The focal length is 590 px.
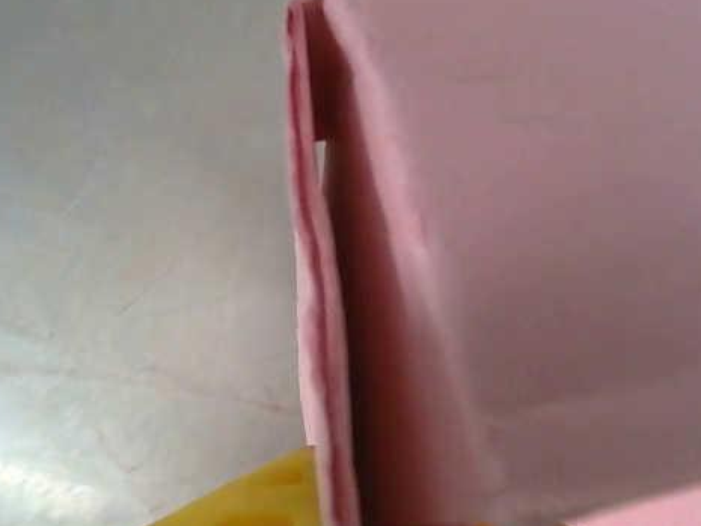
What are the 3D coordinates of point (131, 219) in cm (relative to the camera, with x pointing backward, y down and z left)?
(-12.3, -0.9, 4.6)

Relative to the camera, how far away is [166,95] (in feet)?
0.391

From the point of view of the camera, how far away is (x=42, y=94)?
10.7cm

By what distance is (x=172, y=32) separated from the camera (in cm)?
11.6

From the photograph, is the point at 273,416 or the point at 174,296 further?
the point at 273,416

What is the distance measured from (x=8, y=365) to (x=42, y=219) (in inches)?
1.24

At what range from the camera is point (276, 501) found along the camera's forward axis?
73 mm

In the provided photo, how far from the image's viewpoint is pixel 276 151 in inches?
5.34

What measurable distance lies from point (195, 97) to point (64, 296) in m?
0.049

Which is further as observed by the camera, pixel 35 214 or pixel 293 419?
pixel 293 419

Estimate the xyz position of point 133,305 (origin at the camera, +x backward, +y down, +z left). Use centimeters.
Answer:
(-12.9, 0.9, 4.8)

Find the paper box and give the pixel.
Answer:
(573,228)

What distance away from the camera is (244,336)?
0.147 metres

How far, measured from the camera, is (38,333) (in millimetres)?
120

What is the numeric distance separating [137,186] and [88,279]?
0.87 inches

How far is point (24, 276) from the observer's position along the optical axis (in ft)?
0.380

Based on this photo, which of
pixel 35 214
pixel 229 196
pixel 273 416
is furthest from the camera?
pixel 273 416
